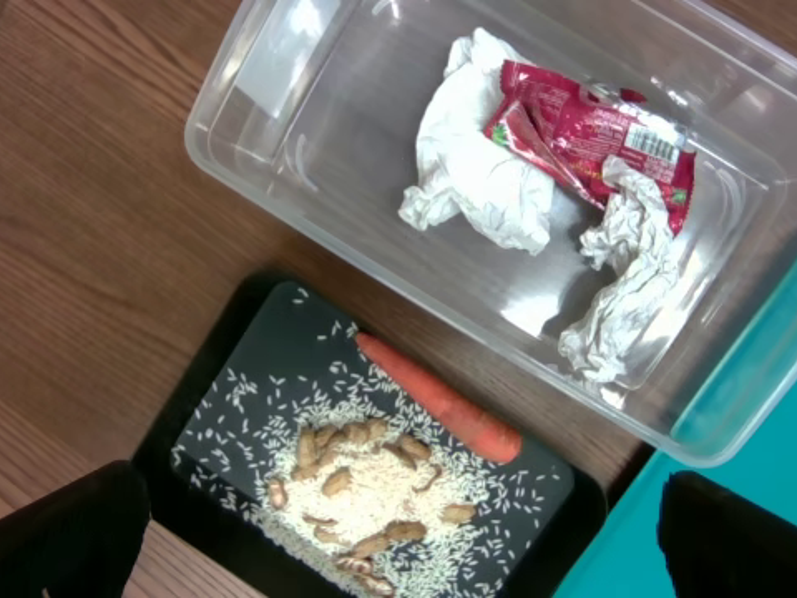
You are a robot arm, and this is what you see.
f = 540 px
end effector tip to the red wrapper distance = 26.9 cm
fingertip-to-carrot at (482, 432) distance = 25.9 cm
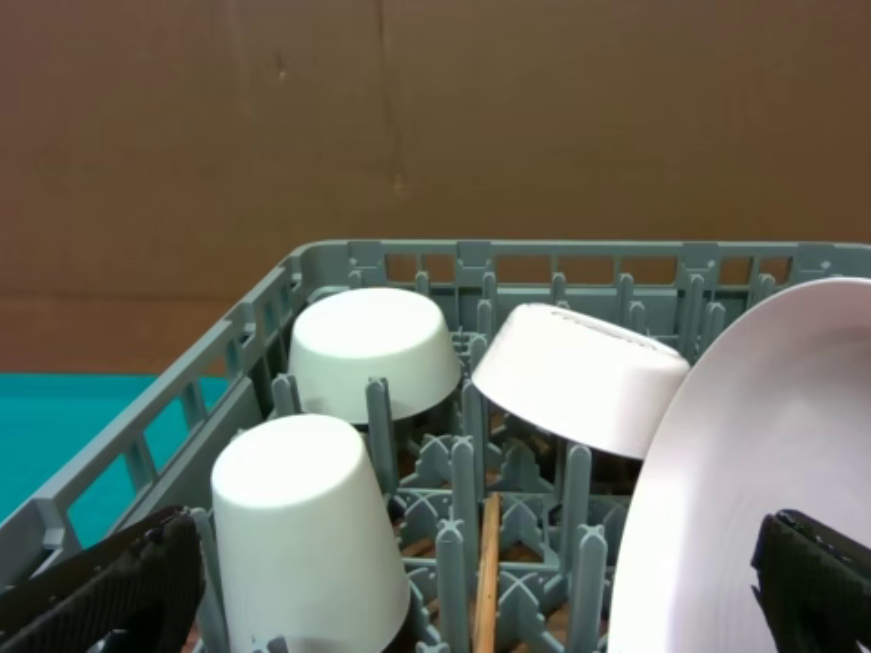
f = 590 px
end effector tip to the cup at (316, 592) distance = 14.7 cm
fingertip-to-plate at (857, 416) distance = 14.0 cm
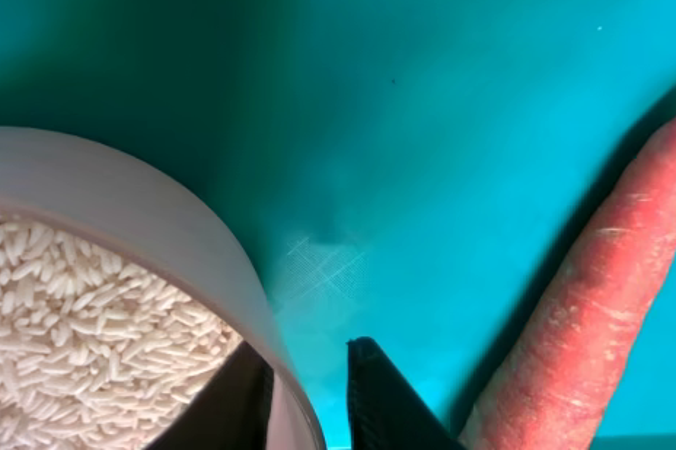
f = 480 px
end effector tip to the carrot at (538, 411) distance = 6.5 cm
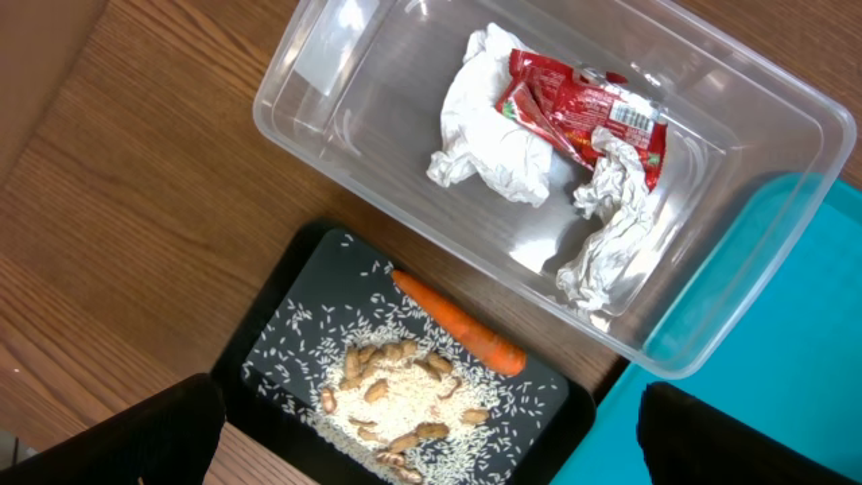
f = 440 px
end effector tip to the red wrapper distance = 27.1 cm
